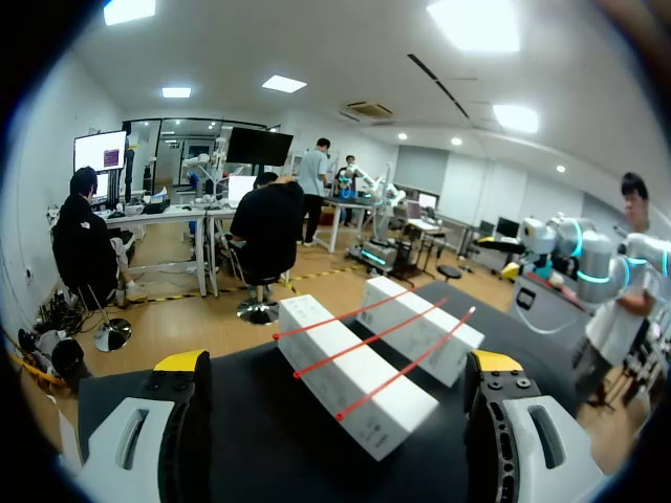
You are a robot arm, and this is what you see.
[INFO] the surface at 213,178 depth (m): 2.35
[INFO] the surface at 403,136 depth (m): 4.59
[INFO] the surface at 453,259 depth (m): 4.28
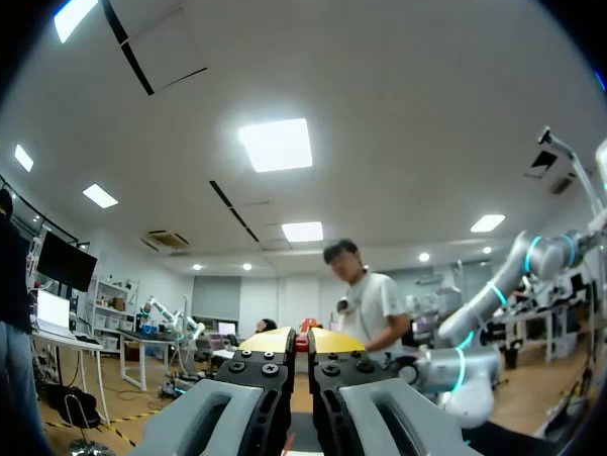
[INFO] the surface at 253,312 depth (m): 4.98
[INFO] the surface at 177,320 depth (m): 2.21
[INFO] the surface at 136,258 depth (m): 3.83
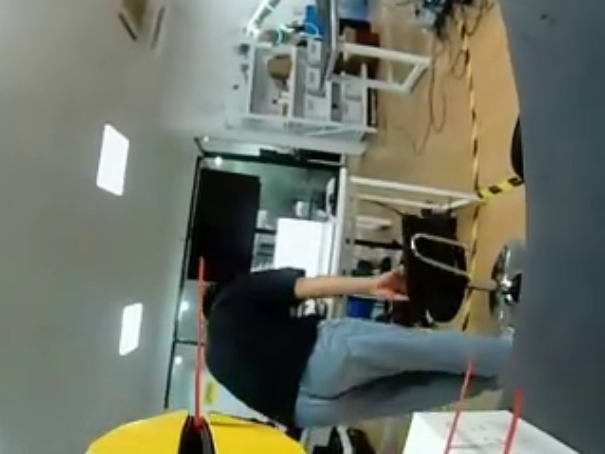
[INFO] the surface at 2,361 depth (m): 1.93
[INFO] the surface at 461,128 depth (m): 2.18
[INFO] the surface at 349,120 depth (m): 4.42
